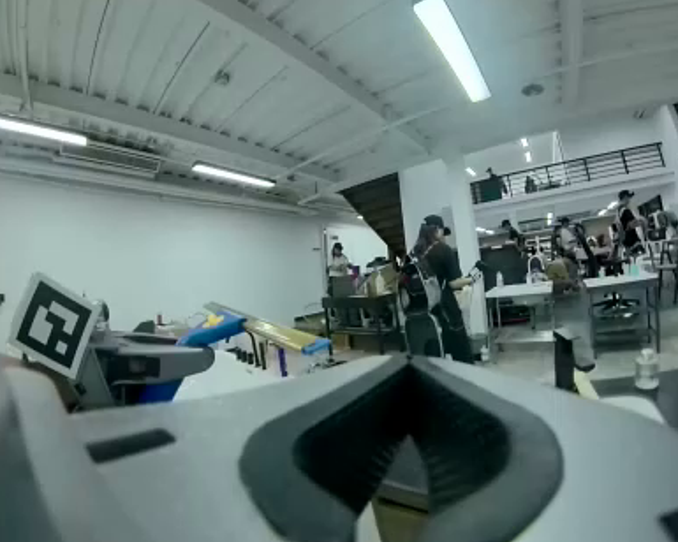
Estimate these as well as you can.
| range to the spot at pixel <328, 23> | 4.7 ft |
| the spot at pixel <483, 292> observed depth | 9.2 ft |
| the spot at pixel <205, 231>-the spot at pixel <384, 162> closer to camera | The spot at pixel <384, 162> |
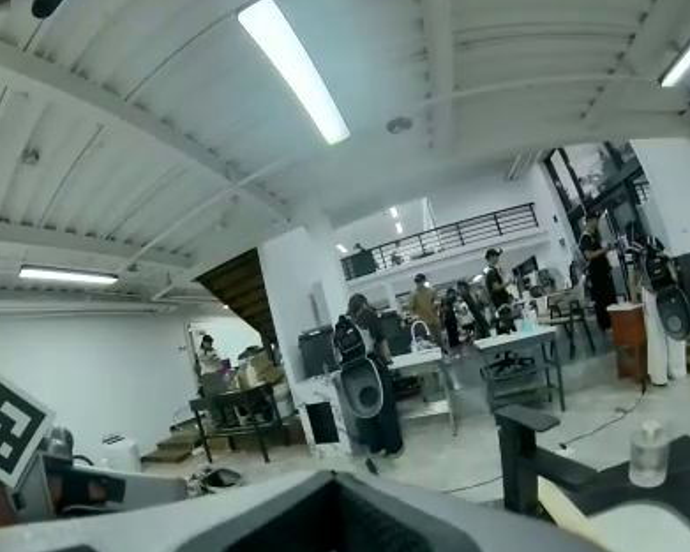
| range to the spot at pixel <565, 372> | 7.1 ft |
| the spot at pixel <526, 507> observed depth | 0.8 ft |
| the spot at pixel <276, 314>-the spot at pixel <311, 440> closer to camera | The spot at pixel <311, 440> |
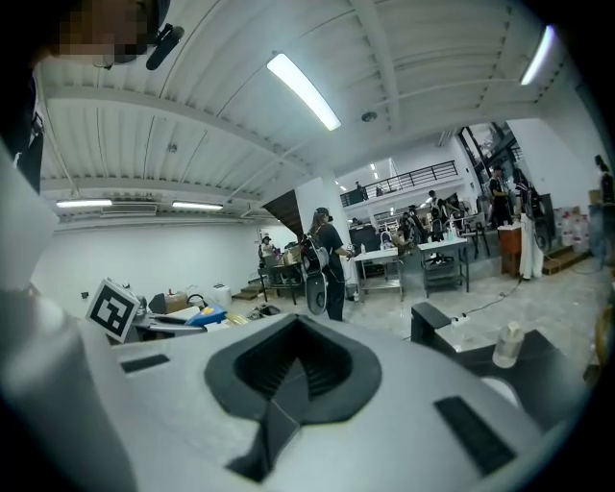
| range to the spot at pixel <327, 185> | 9.1 ft |
| the spot at pixel <203, 239> observed depth | 13.0 ft |
| the spot at pixel <334, 278>-the spot at pixel <195, 248> closer to camera | The spot at pixel <334, 278> |
